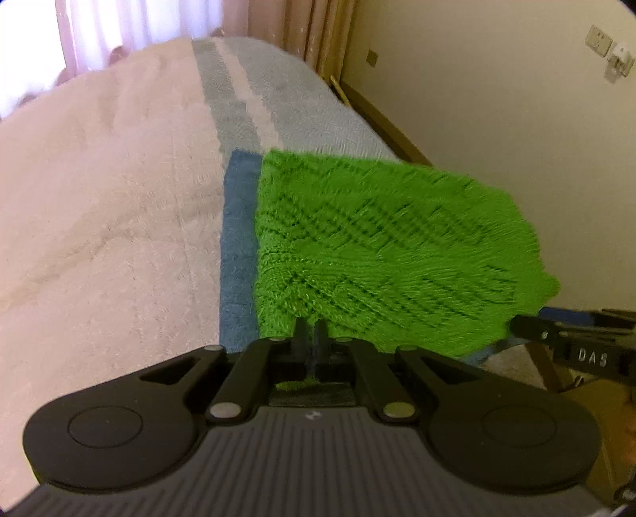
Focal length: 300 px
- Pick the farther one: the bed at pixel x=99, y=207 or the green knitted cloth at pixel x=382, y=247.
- Probably the bed.
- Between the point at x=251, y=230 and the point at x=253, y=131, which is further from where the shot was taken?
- The point at x=253, y=131 lies farther out.
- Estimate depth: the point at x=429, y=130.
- I'd say 1.141 m.
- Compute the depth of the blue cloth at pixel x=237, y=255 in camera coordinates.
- Somewhere near 0.235 m.
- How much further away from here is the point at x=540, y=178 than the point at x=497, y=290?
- My estimate is 0.566 m.
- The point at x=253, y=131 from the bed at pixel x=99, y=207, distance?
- Estimated: 0.253 m.
